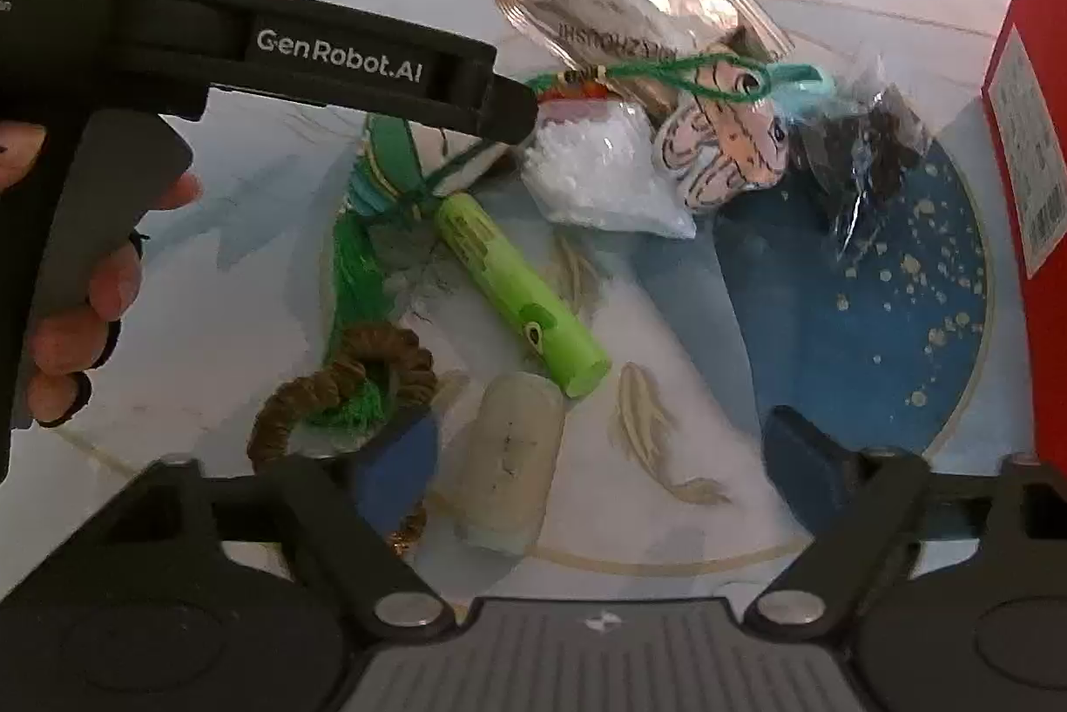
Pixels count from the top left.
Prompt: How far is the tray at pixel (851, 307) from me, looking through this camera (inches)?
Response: 8.0 in

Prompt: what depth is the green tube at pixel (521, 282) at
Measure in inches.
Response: 7.9 in

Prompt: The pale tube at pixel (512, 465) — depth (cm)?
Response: 17.2 cm

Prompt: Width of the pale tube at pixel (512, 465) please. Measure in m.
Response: 0.026 m

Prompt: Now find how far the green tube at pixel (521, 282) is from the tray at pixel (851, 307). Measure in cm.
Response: 10.7 cm

